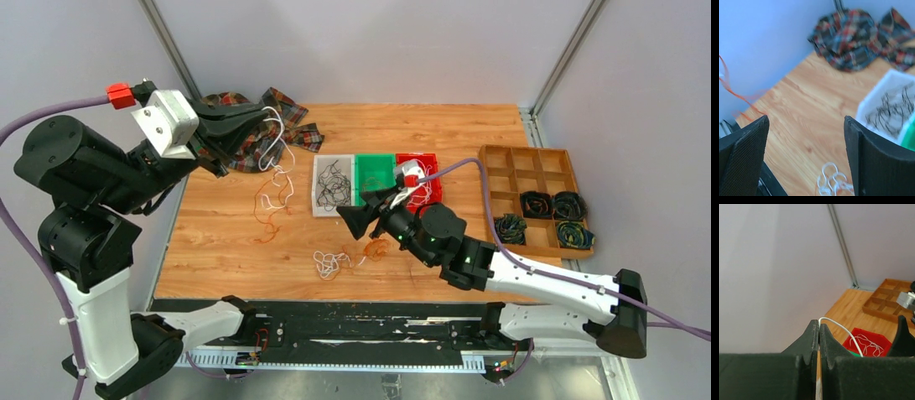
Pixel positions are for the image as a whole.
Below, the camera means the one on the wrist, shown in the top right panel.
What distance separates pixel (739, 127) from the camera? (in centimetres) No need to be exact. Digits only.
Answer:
67
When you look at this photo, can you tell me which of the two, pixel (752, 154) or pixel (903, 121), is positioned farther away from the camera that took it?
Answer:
pixel (903, 121)
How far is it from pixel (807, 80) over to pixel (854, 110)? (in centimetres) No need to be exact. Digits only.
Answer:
24
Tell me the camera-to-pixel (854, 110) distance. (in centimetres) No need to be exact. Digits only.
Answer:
53
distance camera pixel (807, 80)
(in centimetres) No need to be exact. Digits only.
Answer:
69
